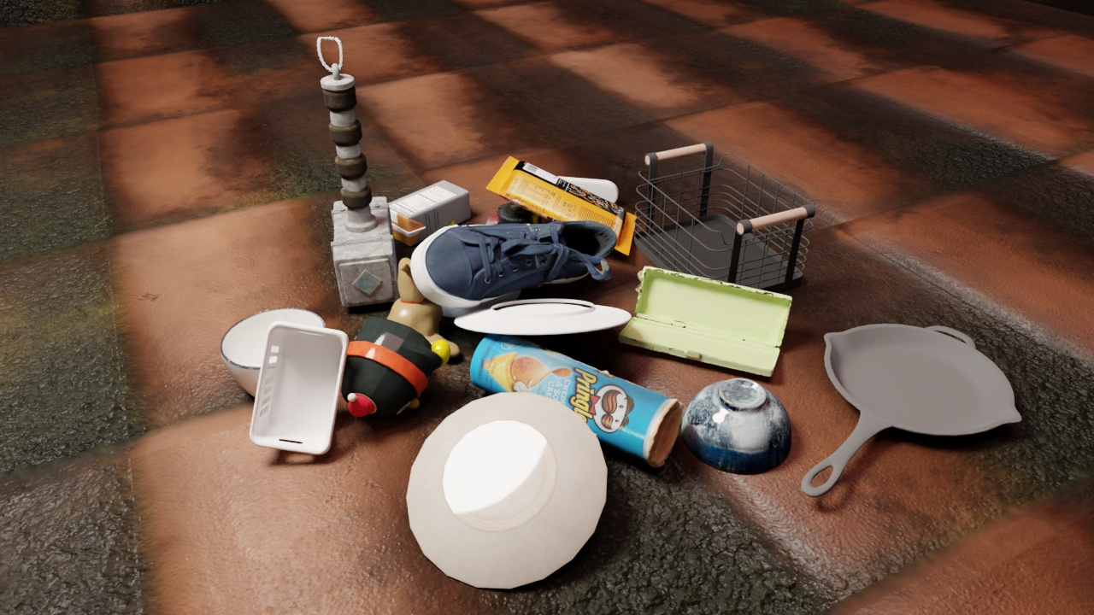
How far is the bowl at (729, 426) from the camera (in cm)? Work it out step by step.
Endpoints: (681, 428), (791, 428)
Actual span: about 11.4 cm
Span in pixels = 791 - 681 = 110 px
Focal length: about 780 px
Depth = focal length * actual span / span in pixels = 780 * 11.4 / 110 = 80.8 cm
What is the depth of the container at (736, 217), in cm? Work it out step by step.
Endpoints: (636, 187), (810, 224)
Actual span: about 24.6 cm
Span in pixels = sqrt((810 - 636)^2 + (224 - 187)^2) = 178 px
Depth = focal length * actual span / span in pixels = 780 * 24.6 / 178 = 107.8 cm
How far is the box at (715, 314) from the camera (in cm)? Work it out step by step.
Endpoints: (636, 303), (783, 337)
Actual span: about 18.5 cm
Span in pixels = sqrt((783 - 636)^2 + (337 - 303)^2) = 151 px
Depth = focal length * actual span / span in pixels = 780 * 18.5 / 151 = 95.6 cm
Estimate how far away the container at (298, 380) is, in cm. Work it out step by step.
Endpoints: (309, 326), (288, 451)
Actual span: about 13.2 cm
Span in pixels = sqrt((309 - 288)^2 + (451 - 326)^2) = 127 px
Depth = focal length * actual span / span in pixels = 780 * 13.2 / 127 = 81.1 cm
